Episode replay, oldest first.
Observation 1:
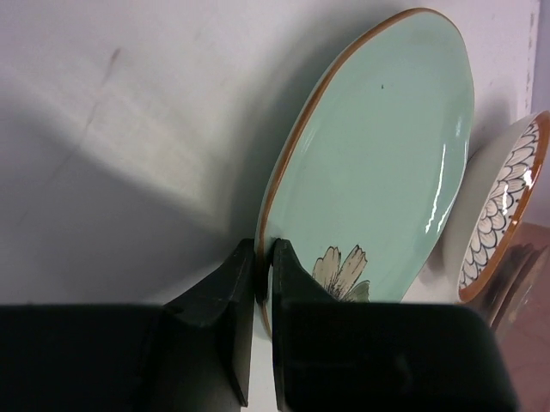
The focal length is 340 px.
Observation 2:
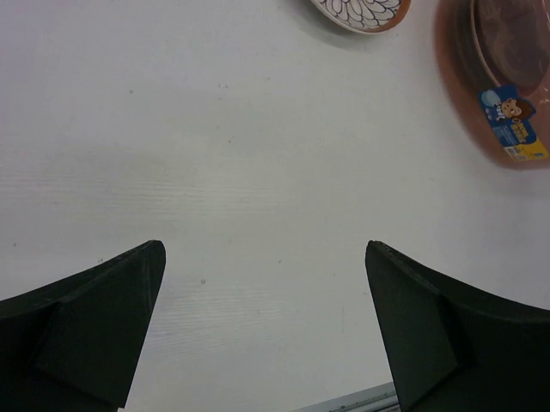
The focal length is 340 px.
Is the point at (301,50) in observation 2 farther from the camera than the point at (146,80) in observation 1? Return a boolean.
True

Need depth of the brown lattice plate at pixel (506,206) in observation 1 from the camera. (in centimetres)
Around 38.7 centimetres.

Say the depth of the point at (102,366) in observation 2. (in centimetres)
Around 9.7 centimetres.

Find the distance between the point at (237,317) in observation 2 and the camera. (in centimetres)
Around 33.2 centimetres.

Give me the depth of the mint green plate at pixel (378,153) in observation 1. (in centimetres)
Around 18.3 centimetres.

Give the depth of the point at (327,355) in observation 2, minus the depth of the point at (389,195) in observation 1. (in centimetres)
17.1 centimetres.

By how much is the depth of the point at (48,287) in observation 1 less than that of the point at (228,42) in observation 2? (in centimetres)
24.7 centimetres.

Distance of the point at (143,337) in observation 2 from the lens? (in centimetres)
Around 12.7 centimetres.

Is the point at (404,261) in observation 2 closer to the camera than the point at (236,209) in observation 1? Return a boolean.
True

